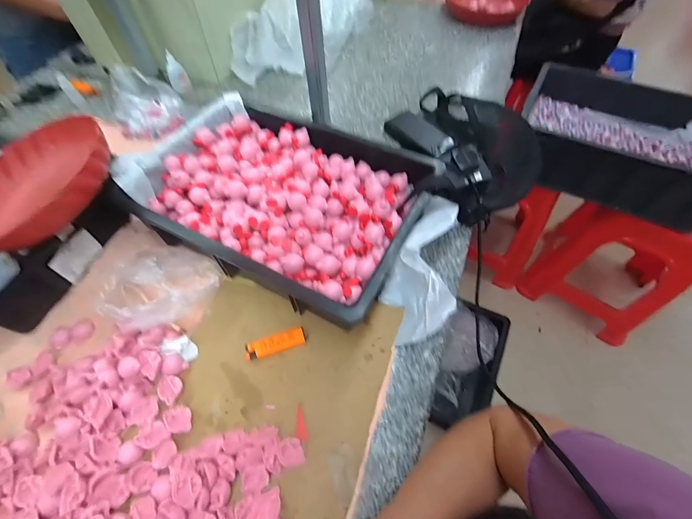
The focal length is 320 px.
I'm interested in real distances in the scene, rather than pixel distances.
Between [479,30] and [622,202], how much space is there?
65.9 centimetres

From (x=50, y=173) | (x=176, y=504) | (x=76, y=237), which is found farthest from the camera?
(x=50, y=173)

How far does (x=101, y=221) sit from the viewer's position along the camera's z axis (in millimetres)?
529

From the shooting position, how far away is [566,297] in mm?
1240

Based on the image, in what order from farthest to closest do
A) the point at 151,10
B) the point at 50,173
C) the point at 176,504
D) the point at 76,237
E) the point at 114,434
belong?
the point at 151,10 > the point at 50,173 > the point at 76,237 > the point at 114,434 > the point at 176,504

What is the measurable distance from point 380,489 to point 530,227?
3.505 feet

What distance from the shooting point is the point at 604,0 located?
39.52 inches

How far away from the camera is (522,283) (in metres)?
1.345

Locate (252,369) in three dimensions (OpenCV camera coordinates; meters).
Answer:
(-0.125, 0.147, 0.431)

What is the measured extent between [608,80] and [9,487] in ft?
5.086

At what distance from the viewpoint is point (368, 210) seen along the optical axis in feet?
1.658

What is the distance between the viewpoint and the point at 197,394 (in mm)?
421

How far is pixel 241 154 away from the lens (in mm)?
575

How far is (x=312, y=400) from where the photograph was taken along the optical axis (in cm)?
40.7

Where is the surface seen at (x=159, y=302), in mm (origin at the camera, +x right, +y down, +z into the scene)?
(-253, 58, 435)

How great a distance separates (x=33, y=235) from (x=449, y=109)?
0.764 m

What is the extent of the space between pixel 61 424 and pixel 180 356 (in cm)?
14.5

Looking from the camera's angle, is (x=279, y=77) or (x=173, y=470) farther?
(x=279, y=77)

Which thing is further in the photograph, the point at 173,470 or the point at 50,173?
the point at 50,173

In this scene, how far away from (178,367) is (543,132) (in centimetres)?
105.7

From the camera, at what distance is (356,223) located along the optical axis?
1.647 feet

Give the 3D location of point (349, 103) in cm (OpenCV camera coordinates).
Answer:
(0.9, -37.6, 77.6)

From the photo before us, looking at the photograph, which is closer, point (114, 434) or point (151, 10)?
point (114, 434)
